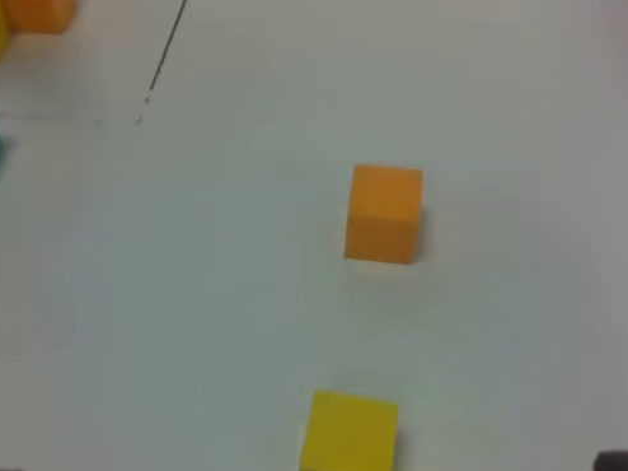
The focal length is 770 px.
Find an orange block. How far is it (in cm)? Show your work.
Pixel: (387, 194)
Opposite edges: (379, 261), (389, 166)
Span in pixels = √((389 - 379)² + (261 - 166)²) = 96 px
Real span ≈ 5.6 cm
Distance = focal length · real span / span in pixels = 770 · 5.6 / 96 = 44.9 cm
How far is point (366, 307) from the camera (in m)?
0.450
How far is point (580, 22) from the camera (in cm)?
63.3
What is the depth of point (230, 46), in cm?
61.2
